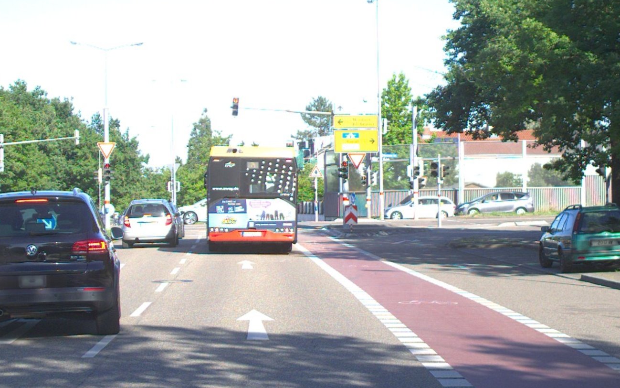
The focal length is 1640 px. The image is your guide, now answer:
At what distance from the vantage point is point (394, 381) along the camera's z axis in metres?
14.1

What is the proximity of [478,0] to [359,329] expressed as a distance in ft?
122

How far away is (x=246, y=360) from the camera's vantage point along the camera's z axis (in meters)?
15.8

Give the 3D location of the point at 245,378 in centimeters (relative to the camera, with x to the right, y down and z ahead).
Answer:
(-57, 161, 1432)

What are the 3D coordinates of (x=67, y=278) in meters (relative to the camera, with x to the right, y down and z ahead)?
(-2.60, 0.90, 17.46)

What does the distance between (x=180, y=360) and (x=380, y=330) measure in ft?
14.1

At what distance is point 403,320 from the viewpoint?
20.7 meters

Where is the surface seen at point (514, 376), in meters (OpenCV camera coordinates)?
(1.82, 1.61, 14.54)

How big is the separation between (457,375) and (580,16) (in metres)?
26.6

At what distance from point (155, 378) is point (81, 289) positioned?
3480mm

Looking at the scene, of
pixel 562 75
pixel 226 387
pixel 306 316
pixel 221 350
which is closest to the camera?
pixel 226 387

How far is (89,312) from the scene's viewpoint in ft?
57.3

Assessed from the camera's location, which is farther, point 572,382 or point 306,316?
point 306,316

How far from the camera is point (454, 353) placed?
54.3ft

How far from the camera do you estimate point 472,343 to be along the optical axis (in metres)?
17.8

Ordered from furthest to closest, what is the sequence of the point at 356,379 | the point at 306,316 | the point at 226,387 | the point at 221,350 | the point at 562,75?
the point at 562,75, the point at 306,316, the point at 221,350, the point at 356,379, the point at 226,387

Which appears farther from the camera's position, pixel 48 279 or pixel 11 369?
pixel 48 279

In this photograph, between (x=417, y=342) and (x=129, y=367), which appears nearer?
(x=129, y=367)

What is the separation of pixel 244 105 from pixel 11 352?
56.8 metres

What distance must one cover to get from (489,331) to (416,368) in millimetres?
4371

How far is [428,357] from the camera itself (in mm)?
16150

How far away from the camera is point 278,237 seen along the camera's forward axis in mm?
45517

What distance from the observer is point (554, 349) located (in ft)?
56.5
